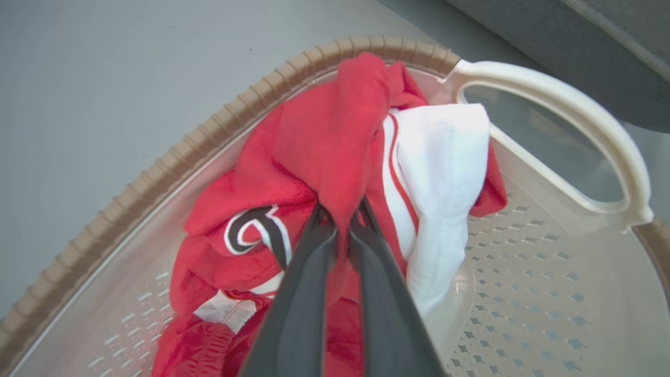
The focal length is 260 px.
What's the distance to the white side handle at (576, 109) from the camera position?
It's 101 millimeters away.

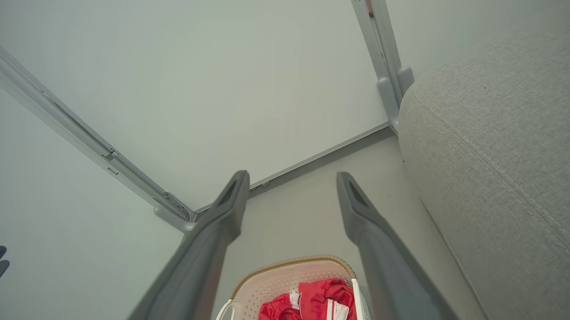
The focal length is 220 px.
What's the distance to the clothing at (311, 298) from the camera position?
It's 431 millimeters away.

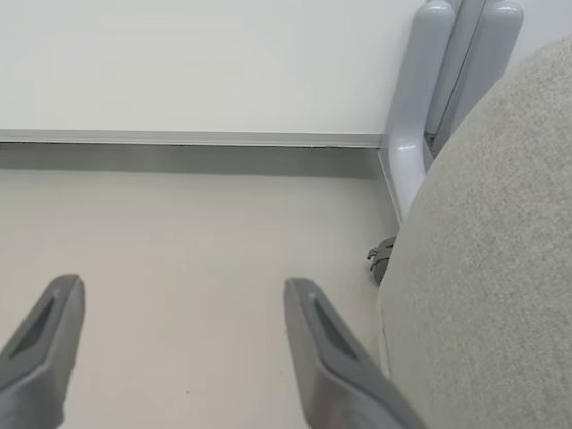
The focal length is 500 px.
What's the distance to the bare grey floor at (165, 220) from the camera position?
It's 630 millimeters away.

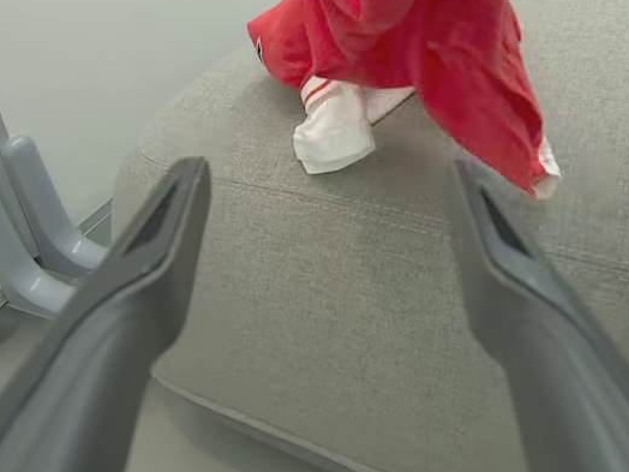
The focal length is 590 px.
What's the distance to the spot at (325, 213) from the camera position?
It's 374 millimeters away.

